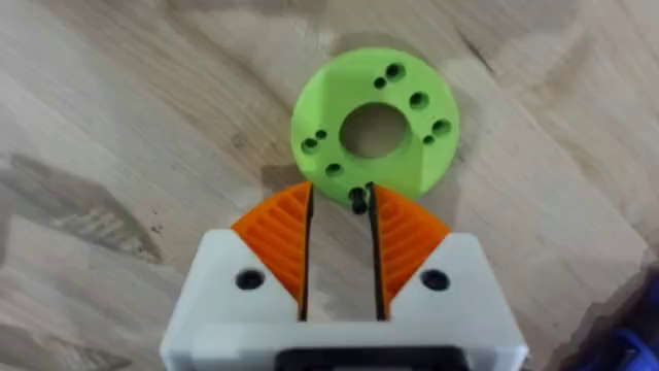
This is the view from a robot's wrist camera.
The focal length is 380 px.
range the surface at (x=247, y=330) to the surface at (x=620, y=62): 0.229 metres
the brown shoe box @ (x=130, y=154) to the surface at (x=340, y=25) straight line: not in the image
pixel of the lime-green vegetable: not visible
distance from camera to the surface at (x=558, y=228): 0.242 metres
